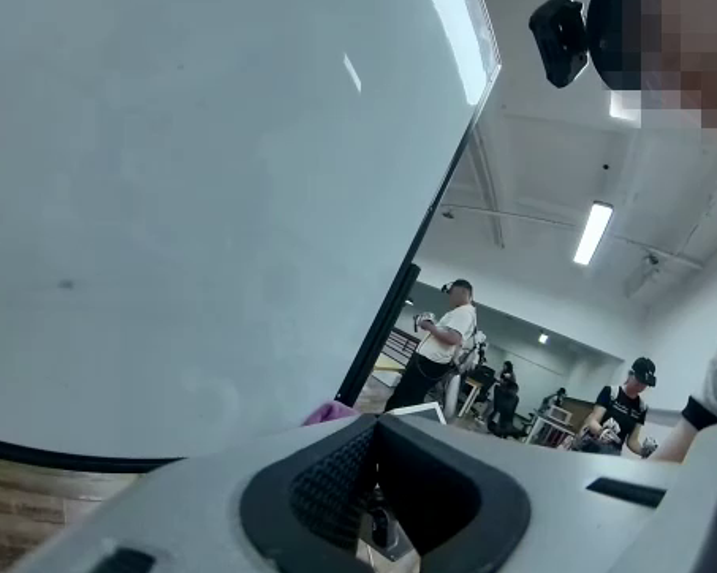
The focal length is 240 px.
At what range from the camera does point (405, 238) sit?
340mm

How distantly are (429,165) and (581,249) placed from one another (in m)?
3.058

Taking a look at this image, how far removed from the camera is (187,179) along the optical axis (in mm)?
139

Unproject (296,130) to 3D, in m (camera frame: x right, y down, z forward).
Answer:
(-0.053, -0.132, 0.182)

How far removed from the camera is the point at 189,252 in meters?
0.155

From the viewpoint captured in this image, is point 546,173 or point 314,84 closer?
point 314,84

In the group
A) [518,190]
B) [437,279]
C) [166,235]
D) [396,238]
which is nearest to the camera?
[166,235]

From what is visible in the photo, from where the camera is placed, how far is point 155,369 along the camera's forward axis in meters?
0.154

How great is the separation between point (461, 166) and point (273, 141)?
11.696 feet

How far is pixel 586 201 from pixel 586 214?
24.4 cm

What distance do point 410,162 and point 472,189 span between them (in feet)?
12.040

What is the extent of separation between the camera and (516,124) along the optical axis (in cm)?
191.0

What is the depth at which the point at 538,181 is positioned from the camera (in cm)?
238.2

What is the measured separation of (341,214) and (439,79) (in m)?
0.271

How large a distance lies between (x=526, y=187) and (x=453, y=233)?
206.9 centimetres

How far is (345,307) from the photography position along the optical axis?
29.3 cm

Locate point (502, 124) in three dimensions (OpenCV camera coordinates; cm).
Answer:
(149.1, -174.0, 201.6)

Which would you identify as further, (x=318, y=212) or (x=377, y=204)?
(x=377, y=204)

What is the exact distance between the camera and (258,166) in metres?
0.172

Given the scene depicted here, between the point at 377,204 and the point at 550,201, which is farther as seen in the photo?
the point at 550,201

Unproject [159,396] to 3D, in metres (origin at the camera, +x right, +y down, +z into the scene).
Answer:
(-0.169, 0.090, 0.158)

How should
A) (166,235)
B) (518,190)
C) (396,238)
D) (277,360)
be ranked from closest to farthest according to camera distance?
1. (166,235)
2. (277,360)
3. (396,238)
4. (518,190)

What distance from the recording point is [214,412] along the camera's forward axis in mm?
200
